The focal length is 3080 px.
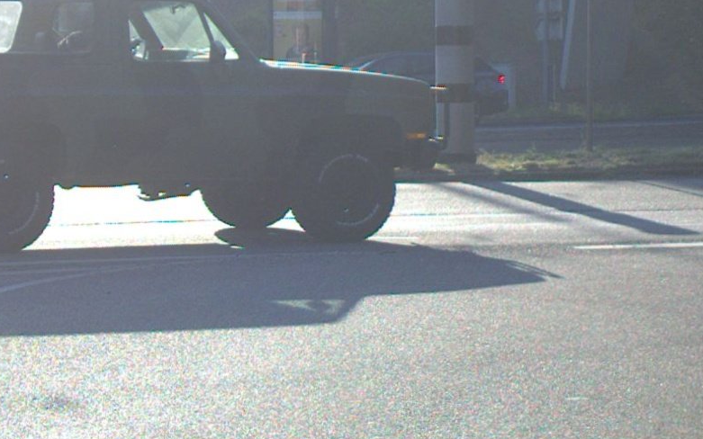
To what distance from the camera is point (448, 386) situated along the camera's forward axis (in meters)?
13.8

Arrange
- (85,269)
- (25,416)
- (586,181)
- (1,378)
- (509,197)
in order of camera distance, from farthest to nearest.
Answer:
(586,181) > (509,197) > (85,269) > (1,378) > (25,416)

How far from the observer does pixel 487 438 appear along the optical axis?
12.2m

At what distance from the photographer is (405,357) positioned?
49.8ft

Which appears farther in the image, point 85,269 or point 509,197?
point 509,197

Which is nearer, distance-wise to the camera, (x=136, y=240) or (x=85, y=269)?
(x=85, y=269)

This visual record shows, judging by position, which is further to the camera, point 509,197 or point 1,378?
point 509,197

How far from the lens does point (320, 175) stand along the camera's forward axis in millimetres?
22766

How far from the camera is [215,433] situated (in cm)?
1202

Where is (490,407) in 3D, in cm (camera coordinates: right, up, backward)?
(58, -79, -1313)

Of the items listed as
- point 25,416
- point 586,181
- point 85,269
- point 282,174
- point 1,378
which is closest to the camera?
point 25,416

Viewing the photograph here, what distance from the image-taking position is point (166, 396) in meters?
13.3

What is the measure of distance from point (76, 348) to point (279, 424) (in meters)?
3.05

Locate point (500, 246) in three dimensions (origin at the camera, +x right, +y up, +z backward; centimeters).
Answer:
(109, -19, -2286)

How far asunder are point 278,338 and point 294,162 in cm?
664

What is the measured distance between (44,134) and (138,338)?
621 cm

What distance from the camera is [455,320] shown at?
17.0m

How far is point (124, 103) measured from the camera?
22.0 m

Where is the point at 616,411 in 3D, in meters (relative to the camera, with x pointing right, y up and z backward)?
(1.11, -0.80, -13.12)

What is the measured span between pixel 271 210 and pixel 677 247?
2.99 meters

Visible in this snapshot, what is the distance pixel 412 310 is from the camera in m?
17.6

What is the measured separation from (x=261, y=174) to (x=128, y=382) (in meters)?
8.86

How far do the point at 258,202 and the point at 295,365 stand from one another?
9.56 metres
